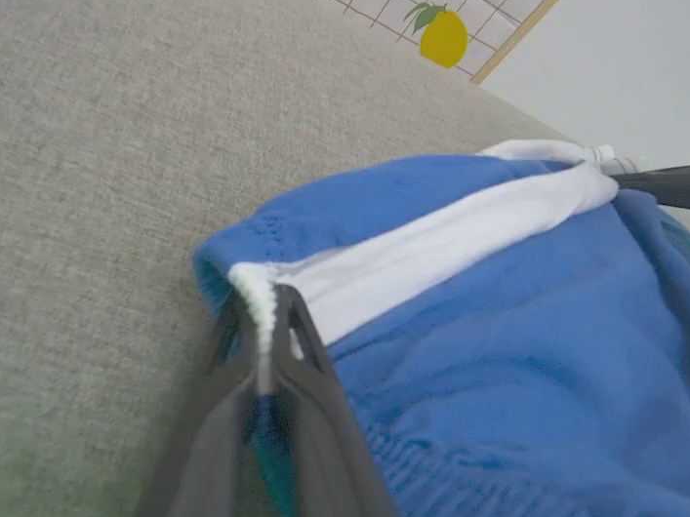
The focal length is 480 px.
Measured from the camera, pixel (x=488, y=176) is 7.4in away.
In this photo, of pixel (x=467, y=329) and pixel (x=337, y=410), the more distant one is pixel (x=467, y=329).
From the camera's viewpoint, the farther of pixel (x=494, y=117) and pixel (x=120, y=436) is pixel (x=494, y=117).
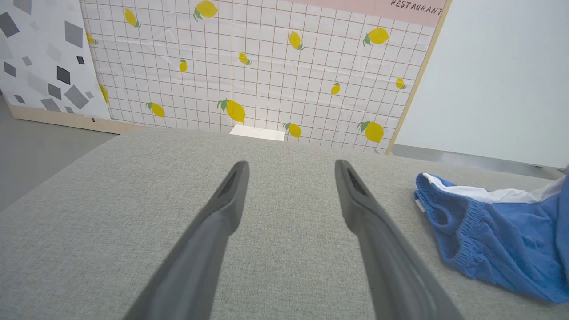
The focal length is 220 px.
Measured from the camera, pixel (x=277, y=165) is 13.3in away.
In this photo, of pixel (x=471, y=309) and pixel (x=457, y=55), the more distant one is pixel (x=457, y=55).
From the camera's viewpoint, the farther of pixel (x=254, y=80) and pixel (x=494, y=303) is pixel (x=254, y=80).
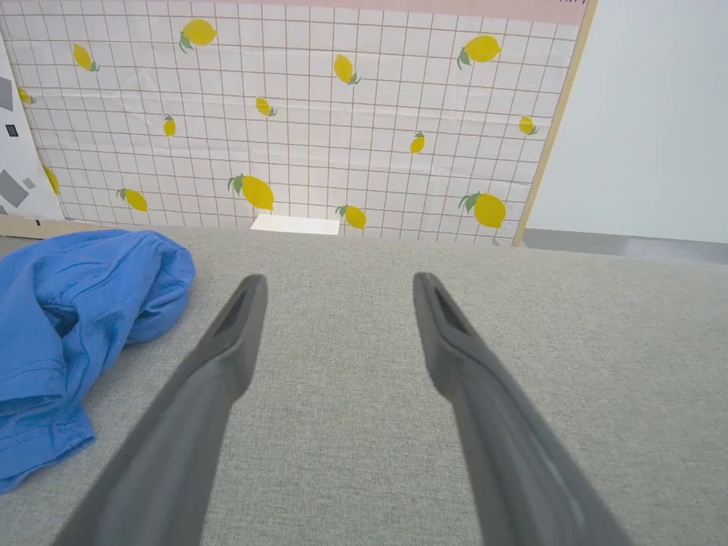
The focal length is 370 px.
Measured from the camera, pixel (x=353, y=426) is 9.1in away.
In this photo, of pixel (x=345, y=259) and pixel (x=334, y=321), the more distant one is pixel (x=345, y=259).
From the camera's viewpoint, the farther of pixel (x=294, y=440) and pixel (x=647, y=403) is pixel (x=647, y=403).
